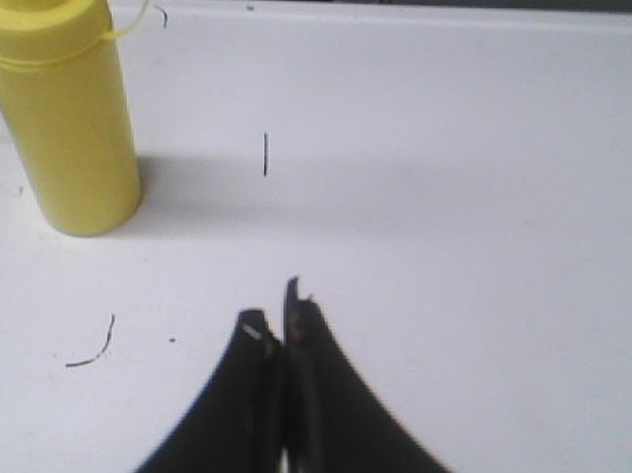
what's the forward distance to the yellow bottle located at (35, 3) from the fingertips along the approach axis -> 19.1 cm
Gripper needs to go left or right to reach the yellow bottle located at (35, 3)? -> left
